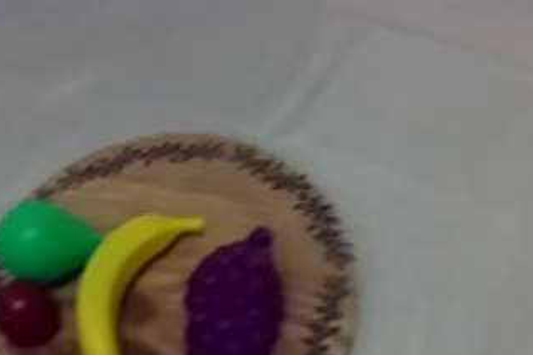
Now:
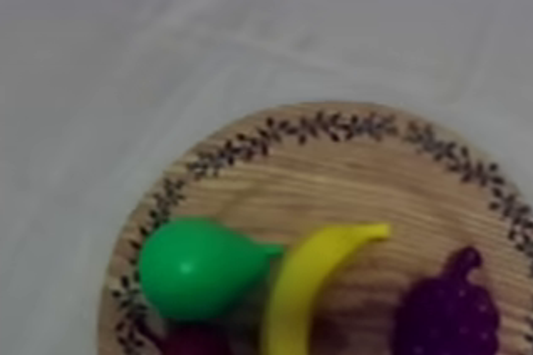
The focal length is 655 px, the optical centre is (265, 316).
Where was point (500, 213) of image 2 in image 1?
[303, 211]
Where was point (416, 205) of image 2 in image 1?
[232, 208]
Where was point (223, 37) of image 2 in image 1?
[111, 96]
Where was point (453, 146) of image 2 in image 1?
[269, 163]
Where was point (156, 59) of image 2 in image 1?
[58, 111]
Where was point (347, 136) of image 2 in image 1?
[184, 158]
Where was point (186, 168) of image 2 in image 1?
[56, 181]
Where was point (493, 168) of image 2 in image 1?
[302, 178]
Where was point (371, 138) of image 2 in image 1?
[202, 159]
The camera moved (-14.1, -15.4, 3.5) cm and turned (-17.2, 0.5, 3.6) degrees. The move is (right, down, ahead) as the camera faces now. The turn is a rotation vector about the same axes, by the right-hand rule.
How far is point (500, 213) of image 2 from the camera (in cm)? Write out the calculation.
Same point in image 1: (303, 211)
Lens distortion: too large to triangulate
Depth ≈ 41.1 cm
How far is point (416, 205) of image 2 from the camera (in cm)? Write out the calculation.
Same point in image 1: (232, 208)
Lens distortion: small
Corrected for the turn = (232, 208) rotated by (17.2, -0.5, -3.6) degrees = (208, -9)
Shift in y = -9 − 205 = -214 px
Pixels from centre = -9 − 316 = -325 px
Depth = (focal length × move down − pixels from centre × move ahead) ÷ shift = (655 × (-15.4) − (-325) × 3.5) ÷ (-214) = (-10087 − (-1137.5)) ÷ (-214) = -8949.5 ÷ (-214) = 41.8 cm
